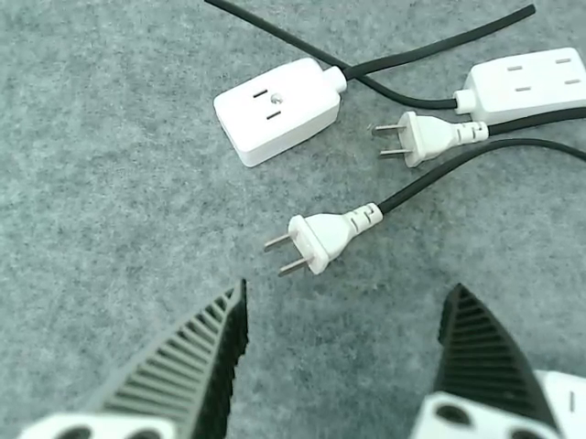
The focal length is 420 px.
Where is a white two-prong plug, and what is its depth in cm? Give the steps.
Pixel: (320, 237)
Endpoints: (308, 218), (340, 254)
Apparent size = sqrt((340 - 308)^2 + (254 - 218)^2) = 48 px
Real size: about 1.7 cm
Depth = focal length * real size / apparent size = 420 * 1.7 / 48 = 14.9 cm
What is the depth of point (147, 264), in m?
0.150
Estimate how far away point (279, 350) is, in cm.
14.6
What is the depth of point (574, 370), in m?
0.160
